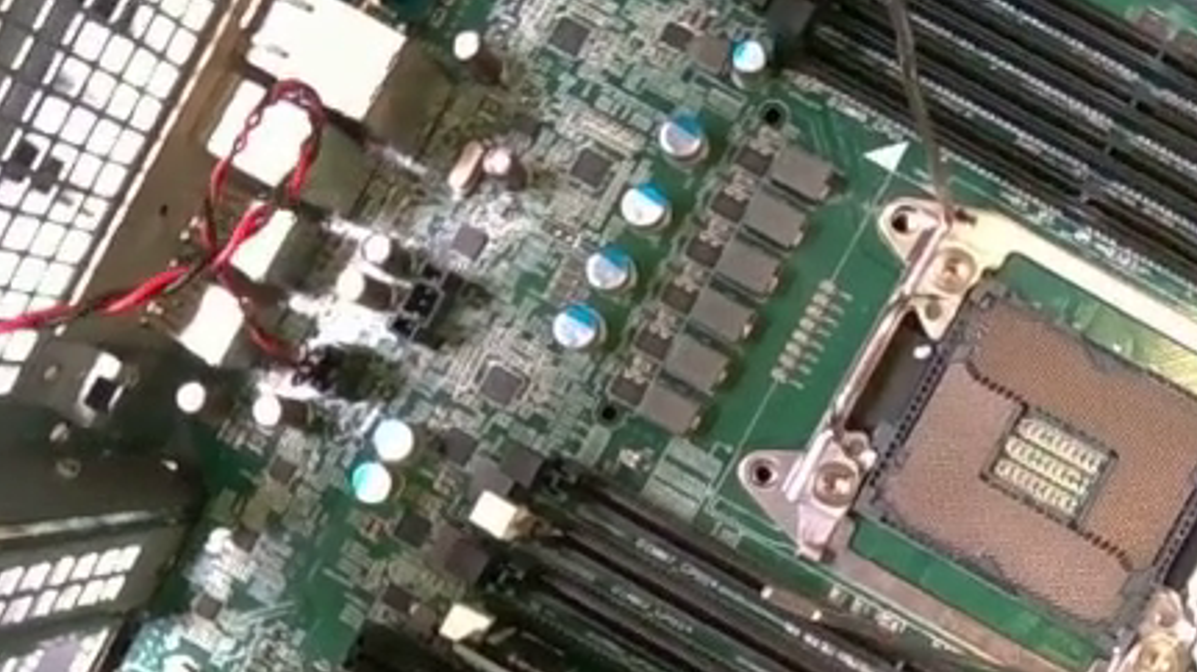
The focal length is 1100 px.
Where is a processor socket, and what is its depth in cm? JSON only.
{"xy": [1037, 456], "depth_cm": 21.2}
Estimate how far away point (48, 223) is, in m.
0.170
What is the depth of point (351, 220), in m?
0.219
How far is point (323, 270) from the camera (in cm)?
21.9
